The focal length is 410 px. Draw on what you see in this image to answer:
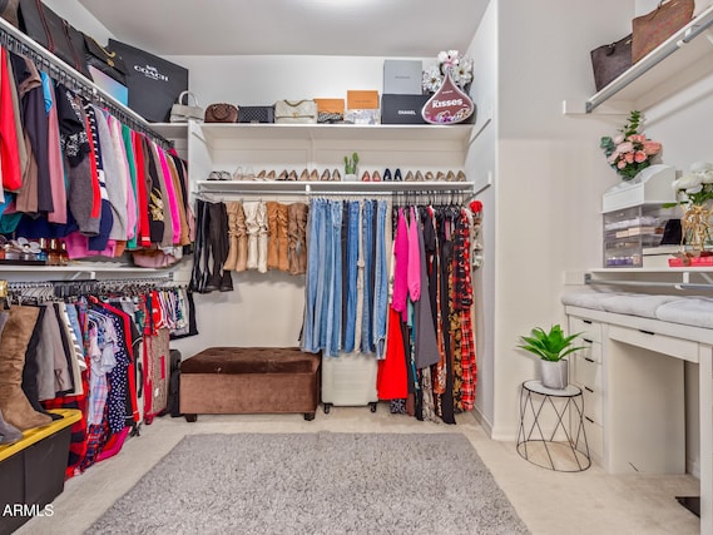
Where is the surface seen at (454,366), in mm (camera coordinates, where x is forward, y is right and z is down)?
(2638, 635, 641)

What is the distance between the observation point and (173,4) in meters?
2.61

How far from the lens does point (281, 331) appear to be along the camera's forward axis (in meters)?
3.23

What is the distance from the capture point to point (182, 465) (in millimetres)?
2049

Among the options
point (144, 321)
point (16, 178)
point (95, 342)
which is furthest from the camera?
point (144, 321)

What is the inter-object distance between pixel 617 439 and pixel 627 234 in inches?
40.0

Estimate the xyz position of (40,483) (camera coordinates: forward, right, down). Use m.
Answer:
(1.66, -1.26, 0.86)

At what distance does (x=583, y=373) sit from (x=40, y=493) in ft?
8.36

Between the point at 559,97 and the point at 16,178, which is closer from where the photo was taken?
the point at 16,178

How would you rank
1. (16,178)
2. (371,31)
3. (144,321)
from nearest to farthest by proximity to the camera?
(16,178) < (144,321) < (371,31)

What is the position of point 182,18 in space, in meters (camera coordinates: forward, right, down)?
(2.74, -1.15, -1.66)

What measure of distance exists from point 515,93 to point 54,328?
261 centimetres

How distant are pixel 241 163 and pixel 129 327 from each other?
1.55 m

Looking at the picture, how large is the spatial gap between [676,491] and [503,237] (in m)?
1.41

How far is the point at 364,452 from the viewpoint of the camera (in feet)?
7.09

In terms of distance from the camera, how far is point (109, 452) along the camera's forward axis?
7.09 feet

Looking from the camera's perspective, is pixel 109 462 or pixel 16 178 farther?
pixel 109 462

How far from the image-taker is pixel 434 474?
1936 mm

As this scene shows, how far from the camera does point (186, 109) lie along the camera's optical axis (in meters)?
2.89

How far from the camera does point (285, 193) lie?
319cm

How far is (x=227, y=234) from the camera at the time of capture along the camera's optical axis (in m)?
2.96

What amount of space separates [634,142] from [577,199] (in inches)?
15.5

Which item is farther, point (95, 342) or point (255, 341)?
point (255, 341)
